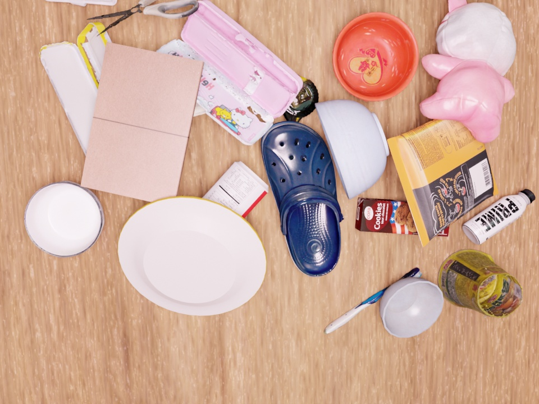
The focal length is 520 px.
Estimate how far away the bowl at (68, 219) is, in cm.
79.3
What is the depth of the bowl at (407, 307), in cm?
83.1
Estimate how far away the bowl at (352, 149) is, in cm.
74.4
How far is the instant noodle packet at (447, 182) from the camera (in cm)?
77.3
